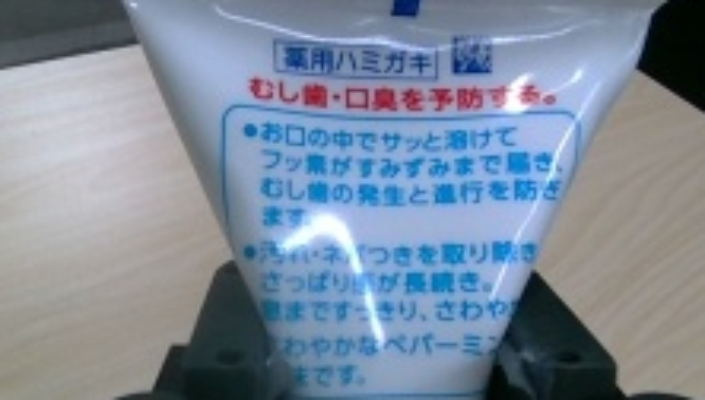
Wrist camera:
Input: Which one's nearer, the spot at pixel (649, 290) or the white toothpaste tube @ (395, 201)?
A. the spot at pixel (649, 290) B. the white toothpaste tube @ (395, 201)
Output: B
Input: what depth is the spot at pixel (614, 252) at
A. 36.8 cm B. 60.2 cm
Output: A
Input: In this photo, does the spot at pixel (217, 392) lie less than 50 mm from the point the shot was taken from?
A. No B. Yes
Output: A
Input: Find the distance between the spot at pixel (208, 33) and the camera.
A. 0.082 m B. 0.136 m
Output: A
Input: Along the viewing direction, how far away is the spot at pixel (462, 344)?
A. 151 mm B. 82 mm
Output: B
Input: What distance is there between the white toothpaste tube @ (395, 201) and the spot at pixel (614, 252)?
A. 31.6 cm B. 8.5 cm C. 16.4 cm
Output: A
